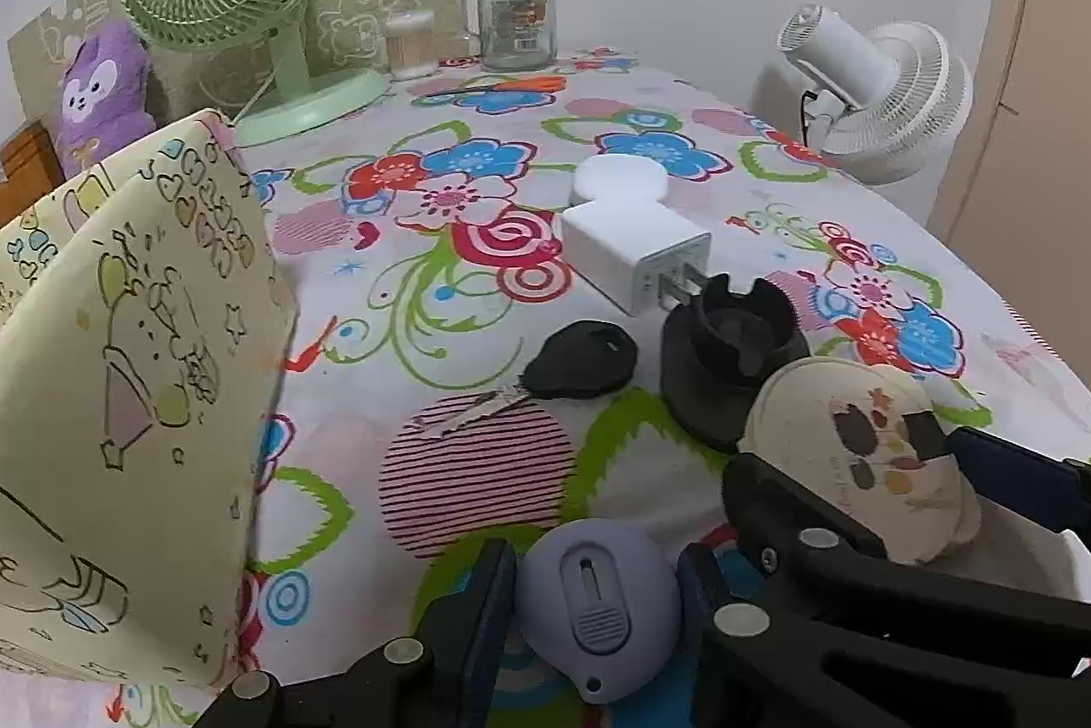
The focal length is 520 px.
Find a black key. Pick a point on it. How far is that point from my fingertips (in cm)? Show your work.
Where the fingertips would meet: at (589, 556), depth ≈ 13.1 cm
Black key: at (582, 363), depth ≈ 16.7 cm
Forward = object depth - fingertip depth = 16.7 - 13.1 = 3.6 cm
Right of the fingertips ≈ -0.2 cm
Down from the fingertips ≈ -5.3 cm
Distance = √(forward² + right² + down²) = √(3.6² + (-0.2)² + (-5.3)²) = 6.4 cm
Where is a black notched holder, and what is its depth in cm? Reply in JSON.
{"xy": [726, 346], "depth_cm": 15.7}
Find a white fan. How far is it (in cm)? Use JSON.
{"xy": [882, 84], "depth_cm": 51.0}
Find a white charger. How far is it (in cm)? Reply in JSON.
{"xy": [633, 253], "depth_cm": 17.2}
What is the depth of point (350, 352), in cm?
17.6
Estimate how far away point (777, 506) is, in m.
0.101
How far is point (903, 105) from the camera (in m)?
0.491
